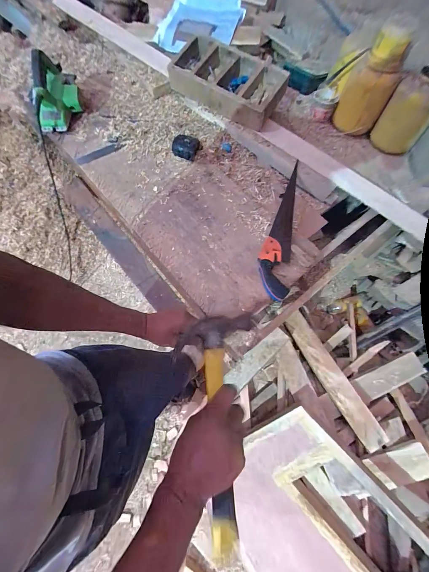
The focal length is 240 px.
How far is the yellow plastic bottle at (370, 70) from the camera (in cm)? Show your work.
Edges: (409, 18), (343, 133)
Actual size ≈ 45.4 cm
Size in the image = √((409 − 343)² + (133 − 18)²) = 133 px
Depth = focal length × actual size / size in the image = 240 × 45.4 / 133 = 81.9 cm
